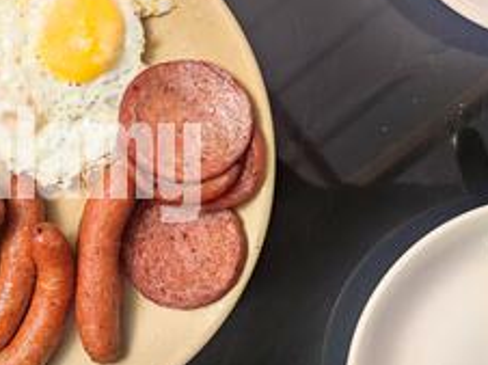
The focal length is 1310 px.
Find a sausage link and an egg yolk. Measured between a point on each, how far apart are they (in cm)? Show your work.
Sausage link: at (102, 268), depth ≈ 61.9 cm
Egg yolk: at (80, 35), depth ≈ 63.3 cm
Gap across the image ≈ 11.3 cm
Depth gap = 63.3 − 61.9 = 1.4 cm
Distance = √(gap across the image² + depth gap²) = √(11.3² + 1.4²) = 11.4 cm
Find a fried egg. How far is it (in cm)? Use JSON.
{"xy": [48, 52], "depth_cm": 63.6}
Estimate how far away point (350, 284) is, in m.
0.661
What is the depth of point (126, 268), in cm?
64.4
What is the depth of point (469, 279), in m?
0.628
